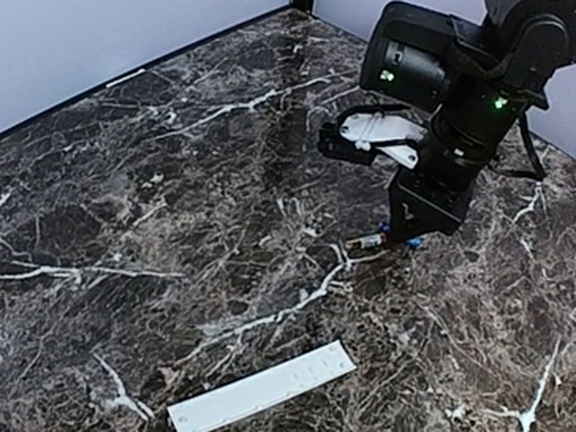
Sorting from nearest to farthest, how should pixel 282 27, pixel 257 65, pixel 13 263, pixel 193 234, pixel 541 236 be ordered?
pixel 13 263 < pixel 193 234 < pixel 541 236 < pixel 257 65 < pixel 282 27

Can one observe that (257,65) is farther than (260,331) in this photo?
Yes

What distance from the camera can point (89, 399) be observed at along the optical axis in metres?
0.369

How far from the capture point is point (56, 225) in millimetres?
476

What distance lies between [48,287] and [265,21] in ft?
1.864

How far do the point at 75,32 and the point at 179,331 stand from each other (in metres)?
0.390

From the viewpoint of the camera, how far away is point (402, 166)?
452 millimetres

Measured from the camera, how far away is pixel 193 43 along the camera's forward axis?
77.6cm

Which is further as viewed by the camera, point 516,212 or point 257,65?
point 257,65

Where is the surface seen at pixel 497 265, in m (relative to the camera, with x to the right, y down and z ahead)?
(0.218, 0.050, 0.535)

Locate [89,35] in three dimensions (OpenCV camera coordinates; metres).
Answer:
(-0.239, -0.223, 0.609)

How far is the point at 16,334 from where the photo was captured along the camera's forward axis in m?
0.391

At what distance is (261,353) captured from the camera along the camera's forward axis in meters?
0.425

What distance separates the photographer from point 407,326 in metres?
0.465

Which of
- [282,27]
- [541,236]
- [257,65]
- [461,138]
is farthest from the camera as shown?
[282,27]

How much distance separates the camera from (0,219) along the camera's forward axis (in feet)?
1.539

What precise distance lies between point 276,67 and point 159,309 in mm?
414

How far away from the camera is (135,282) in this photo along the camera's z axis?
449 mm

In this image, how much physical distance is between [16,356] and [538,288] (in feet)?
1.613

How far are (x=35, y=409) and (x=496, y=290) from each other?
0.425 m

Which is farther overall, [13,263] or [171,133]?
[171,133]

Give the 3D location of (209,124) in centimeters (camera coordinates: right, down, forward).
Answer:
(-8.9, -10.6, 61.6)

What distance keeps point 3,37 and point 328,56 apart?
451 mm
